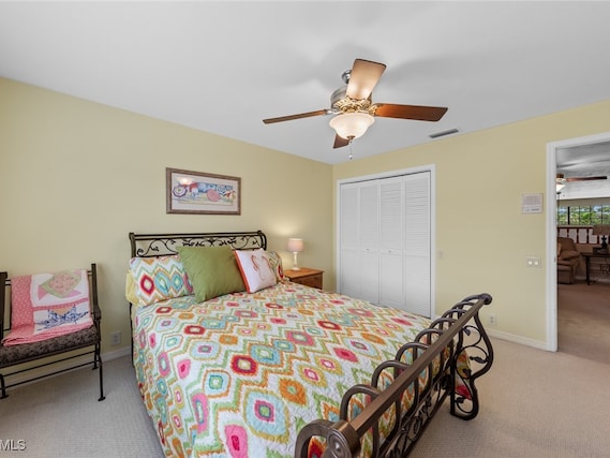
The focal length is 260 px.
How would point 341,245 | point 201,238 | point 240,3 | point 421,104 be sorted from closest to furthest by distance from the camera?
point 240,3, point 421,104, point 201,238, point 341,245

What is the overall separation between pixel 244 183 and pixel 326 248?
77.3 inches

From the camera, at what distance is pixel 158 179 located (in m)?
2.81

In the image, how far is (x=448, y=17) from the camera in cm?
153

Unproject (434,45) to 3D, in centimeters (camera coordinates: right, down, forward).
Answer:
(84, -119, 175)

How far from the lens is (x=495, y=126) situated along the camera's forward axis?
124 inches

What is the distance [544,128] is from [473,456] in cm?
312

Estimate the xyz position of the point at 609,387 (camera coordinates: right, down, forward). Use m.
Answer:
(2.50, 1.31, 2.29)

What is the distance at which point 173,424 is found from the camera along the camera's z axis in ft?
4.32

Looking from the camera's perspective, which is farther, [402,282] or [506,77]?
[402,282]

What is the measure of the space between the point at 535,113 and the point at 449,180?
1036 millimetres

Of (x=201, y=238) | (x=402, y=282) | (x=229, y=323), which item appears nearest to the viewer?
(x=229, y=323)

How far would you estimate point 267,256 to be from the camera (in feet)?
9.70

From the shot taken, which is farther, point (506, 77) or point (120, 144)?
point (120, 144)

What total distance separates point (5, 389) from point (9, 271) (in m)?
0.92

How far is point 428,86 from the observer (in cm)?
224

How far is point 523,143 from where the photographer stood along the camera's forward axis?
9.89ft

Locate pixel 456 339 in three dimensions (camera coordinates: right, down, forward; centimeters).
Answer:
(128, 94, 231)

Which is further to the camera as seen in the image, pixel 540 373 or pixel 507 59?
pixel 540 373

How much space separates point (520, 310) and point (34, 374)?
481 cm

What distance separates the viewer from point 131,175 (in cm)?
264

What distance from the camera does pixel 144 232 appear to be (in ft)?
8.95

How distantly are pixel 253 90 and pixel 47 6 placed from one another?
4.26ft
